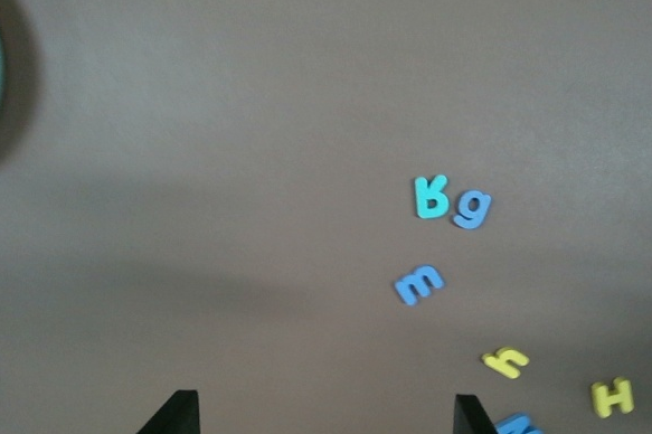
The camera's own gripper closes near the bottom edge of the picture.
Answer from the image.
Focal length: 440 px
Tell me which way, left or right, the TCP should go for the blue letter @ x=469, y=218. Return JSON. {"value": "right"}
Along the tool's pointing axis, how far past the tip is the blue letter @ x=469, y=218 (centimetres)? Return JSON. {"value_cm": 21.1}
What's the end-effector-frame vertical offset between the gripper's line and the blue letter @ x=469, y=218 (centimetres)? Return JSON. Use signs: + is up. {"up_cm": 7.1}
